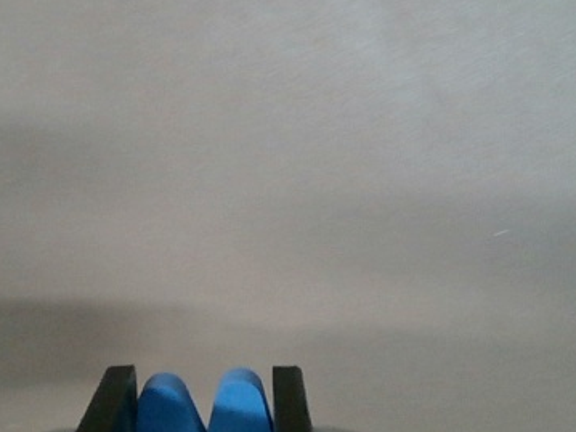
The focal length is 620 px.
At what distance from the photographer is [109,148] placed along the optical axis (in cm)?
21.5

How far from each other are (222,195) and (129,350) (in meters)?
0.068

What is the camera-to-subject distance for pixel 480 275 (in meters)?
0.255

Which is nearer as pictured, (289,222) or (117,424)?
(117,424)

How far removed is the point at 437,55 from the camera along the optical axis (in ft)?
0.766

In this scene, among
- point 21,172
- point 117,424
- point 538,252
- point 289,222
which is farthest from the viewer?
point 538,252

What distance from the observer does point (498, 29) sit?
23.7 centimetres

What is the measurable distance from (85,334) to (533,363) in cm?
18.1

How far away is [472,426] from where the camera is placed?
0.879 ft

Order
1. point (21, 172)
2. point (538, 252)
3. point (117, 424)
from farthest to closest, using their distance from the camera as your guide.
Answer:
point (538, 252) → point (21, 172) → point (117, 424)

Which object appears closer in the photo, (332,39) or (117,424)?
(117,424)

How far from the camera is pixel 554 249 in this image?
260 millimetres

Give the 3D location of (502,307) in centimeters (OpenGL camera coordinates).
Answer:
(8.6, -3.6, -26.0)

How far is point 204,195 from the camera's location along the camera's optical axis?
22.5cm

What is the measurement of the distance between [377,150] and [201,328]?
0.094 m

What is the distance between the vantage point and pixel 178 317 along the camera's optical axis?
0.233 metres

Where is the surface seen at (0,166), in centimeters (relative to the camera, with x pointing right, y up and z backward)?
(-10.0, 1.7, -20.8)

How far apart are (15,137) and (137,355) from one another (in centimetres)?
9.1

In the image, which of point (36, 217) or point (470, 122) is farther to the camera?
point (470, 122)

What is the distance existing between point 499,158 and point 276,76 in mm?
94

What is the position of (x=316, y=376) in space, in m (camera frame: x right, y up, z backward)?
(0.011, -0.062, -0.249)

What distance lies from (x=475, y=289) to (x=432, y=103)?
7.7cm

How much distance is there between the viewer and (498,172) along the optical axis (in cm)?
24.8
